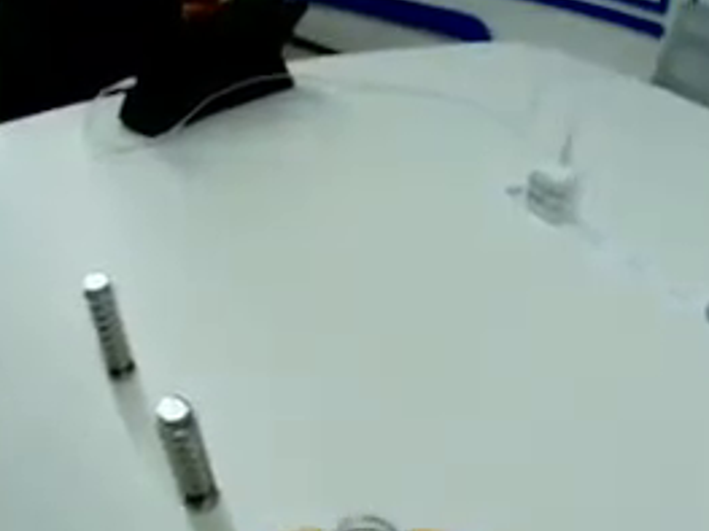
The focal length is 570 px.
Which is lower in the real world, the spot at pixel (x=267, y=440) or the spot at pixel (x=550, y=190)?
spot at pixel (x=267, y=440)

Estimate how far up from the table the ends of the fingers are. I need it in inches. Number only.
3.3

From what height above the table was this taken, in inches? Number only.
8.1

